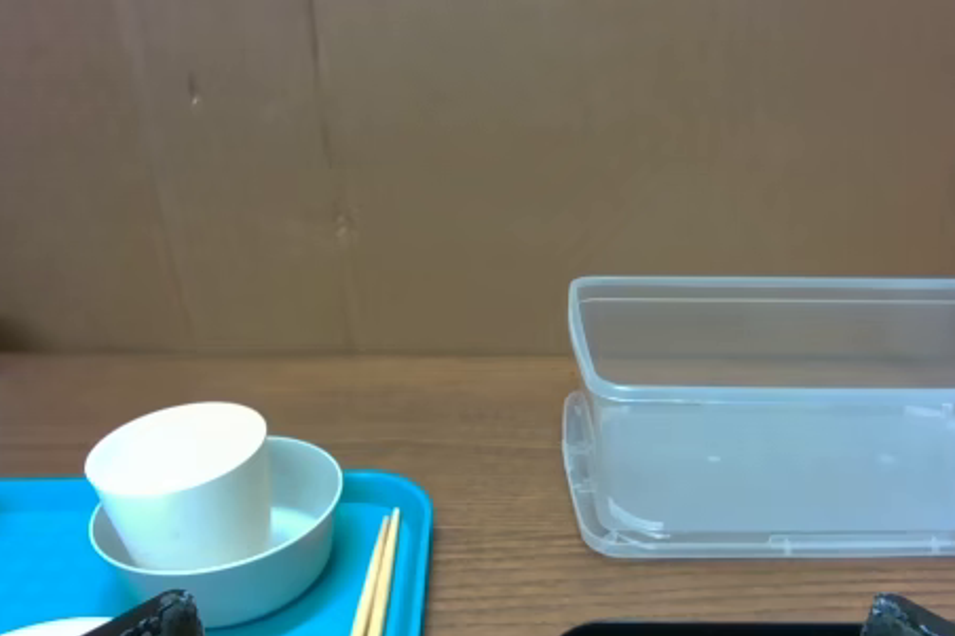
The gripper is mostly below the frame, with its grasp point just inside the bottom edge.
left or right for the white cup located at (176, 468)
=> For the white cup located at (176, 468), it's left.
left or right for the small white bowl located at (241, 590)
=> For the small white bowl located at (241, 590), it's left.
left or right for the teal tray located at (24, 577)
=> For the teal tray located at (24, 577), it's left.
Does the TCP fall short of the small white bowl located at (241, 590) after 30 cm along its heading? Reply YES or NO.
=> NO
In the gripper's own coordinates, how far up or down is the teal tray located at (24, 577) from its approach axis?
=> For the arm to point straight at the teal tray located at (24, 577), its up/down shift in gripper coordinates is 17.8 cm down.
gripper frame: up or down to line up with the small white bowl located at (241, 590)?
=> To aim directly at the small white bowl located at (241, 590), the end effector must shift, in its own frame, down.
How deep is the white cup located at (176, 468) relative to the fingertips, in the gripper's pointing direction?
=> That'd be 19.4 cm.
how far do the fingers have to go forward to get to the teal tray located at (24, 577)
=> That'd be 21.3 cm.
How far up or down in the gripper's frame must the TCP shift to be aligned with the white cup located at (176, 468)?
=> The up/down offset of the white cup located at (176, 468) from the tool axis, in the gripper's own frame, is 9.6 cm down.
